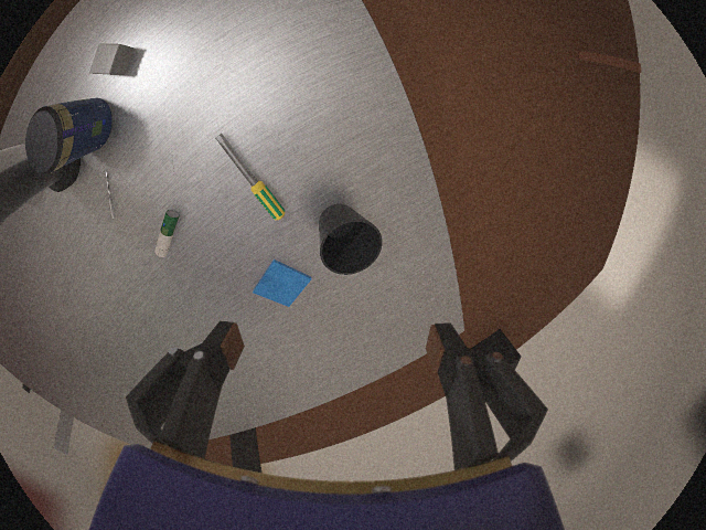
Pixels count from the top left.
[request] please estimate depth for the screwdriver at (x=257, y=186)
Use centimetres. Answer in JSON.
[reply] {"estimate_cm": 28.3}
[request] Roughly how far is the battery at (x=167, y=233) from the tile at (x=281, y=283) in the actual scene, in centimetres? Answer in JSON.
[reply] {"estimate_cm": 19.9}
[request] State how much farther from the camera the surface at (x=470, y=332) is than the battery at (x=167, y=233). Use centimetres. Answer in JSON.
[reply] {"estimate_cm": 202.8}
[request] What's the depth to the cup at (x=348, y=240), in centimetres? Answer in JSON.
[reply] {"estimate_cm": 37.1}
